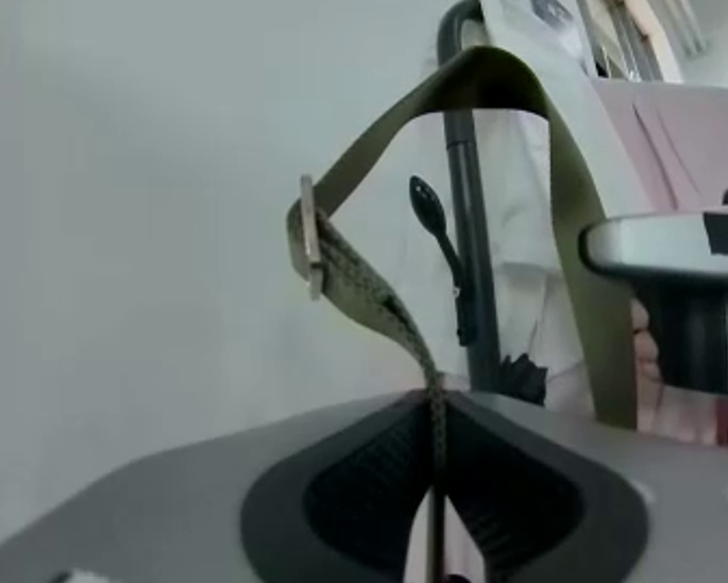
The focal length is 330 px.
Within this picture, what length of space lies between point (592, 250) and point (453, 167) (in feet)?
0.41

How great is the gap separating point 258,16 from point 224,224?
0.947ft

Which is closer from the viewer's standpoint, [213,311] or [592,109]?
[592,109]

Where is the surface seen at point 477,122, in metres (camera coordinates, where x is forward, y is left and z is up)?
(0.224, -0.087, 0.133)

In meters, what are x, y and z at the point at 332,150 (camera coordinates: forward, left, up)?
(0.405, 0.046, 0.181)

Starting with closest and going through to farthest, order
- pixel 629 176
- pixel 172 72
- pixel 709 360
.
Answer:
1. pixel 709 360
2. pixel 629 176
3. pixel 172 72

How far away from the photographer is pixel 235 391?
35.5 centimetres

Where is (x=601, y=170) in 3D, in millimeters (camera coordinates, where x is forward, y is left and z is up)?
(208, -192, 96)

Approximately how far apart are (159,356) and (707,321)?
16.95 inches

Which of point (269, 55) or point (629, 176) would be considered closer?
point (629, 176)

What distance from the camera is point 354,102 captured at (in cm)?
41.8

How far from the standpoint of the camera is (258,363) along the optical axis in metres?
0.37

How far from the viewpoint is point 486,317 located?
0.21 meters

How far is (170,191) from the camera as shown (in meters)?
0.32

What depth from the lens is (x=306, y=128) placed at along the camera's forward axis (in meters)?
0.39

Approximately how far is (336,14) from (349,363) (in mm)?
506

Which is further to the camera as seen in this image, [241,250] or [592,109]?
[241,250]

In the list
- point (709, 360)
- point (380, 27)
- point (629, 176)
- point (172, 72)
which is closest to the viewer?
point (709, 360)

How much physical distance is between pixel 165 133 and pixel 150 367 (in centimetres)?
24.0

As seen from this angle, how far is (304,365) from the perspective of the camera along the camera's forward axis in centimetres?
38.8

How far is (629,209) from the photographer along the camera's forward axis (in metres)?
0.20

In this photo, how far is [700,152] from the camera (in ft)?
0.54

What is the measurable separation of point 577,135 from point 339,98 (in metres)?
0.32
